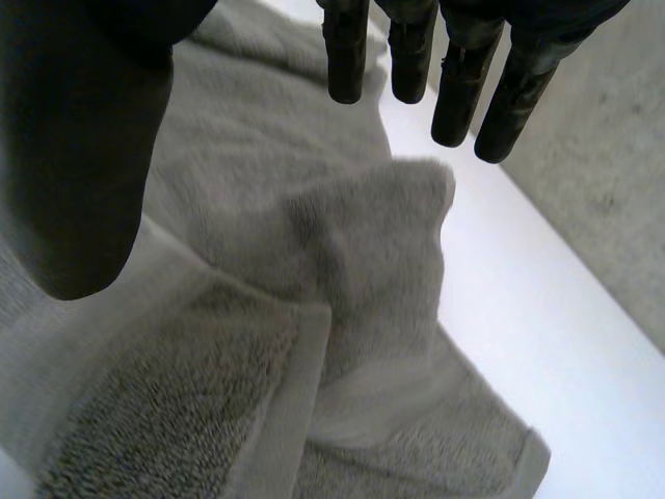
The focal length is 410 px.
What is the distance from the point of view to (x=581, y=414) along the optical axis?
33.5 centimetres

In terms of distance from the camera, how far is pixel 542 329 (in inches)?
15.34

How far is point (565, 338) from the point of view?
405mm

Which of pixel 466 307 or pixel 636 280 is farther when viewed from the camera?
pixel 636 280

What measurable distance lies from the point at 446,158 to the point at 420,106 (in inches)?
4.31

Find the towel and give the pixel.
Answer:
(364, 260)

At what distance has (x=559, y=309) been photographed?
43.6cm

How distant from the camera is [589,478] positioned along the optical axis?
290mm

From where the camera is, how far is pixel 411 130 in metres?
0.52

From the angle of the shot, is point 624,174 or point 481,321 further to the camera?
point 624,174

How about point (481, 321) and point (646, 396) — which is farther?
point (646, 396)

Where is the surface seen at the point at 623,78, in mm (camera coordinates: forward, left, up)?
(508, -370, 210)

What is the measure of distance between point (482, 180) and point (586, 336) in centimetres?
22.9

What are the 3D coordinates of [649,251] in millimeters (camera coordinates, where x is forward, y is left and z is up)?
(525, -416, -6)

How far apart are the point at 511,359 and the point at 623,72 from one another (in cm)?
41.8

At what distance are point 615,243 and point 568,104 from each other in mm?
199

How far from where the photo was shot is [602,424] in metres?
0.34

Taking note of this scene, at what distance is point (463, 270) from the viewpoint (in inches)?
14.81
